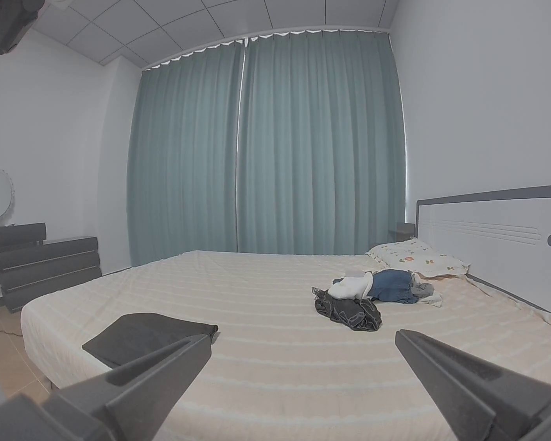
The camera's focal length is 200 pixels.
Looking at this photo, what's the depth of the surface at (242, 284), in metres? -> approx. 0.944 m
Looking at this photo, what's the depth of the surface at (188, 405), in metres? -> approx. 0.273 m
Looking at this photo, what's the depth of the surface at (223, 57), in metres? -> approx. 2.086 m
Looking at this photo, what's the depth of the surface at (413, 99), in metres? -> approx. 1.415 m
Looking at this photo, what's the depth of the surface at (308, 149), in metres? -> approx. 1.929 m
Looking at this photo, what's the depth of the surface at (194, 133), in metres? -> approx. 2.194 m
